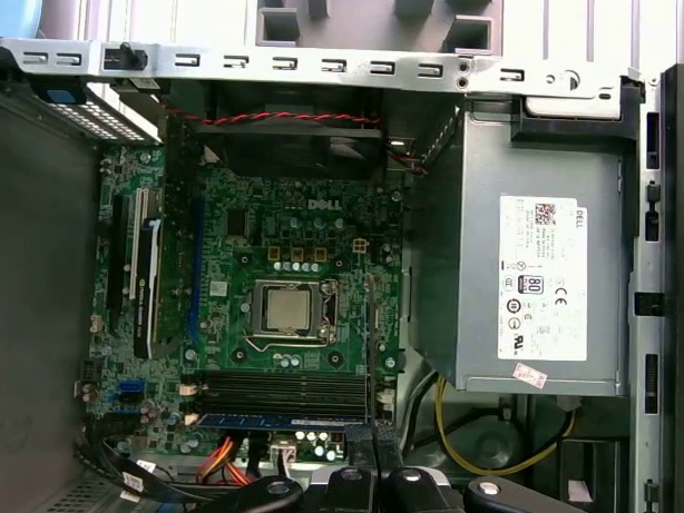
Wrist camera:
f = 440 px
Between the grey boxy power supply at pixel <539, 277> and the square metal CPU socket at pixel <287, 309>, how far is it? Use a full sentence.
The square metal CPU socket at pixel <287, 309> and the grey boxy power supply at pixel <539, 277> are 19.3 cm apart.

For my depth test, please say which of the grey boxy power supply at pixel <539, 277> and the square metal CPU socket at pixel <287, 309> is the farther object. Use a full sentence.
As for the grey boxy power supply at pixel <539, 277> and the square metal CPU socket at pixel <287, 309>, the farther away is the square metal CPU socket.

Between the point at <534, 184> and the point at <333, 406>, what's the distance? Use a full sentence.
Taking depth into account, the point at <534, 184> and the point at <333, 406> are 22.0 cm apart.

What distance separates the point at <567, 186> from the point at <488, 117>? Use a full sentence.
A string stretched from the point at <567, 186> to the point at <488, 117> would measure 5.1 cm.

The point at <355, 282> to the point at <212, 227>, how far? Use a full sentence.
The Euclidean distance from the point at <355, 282> to the point at <212, 227> measures 12.2 cm.

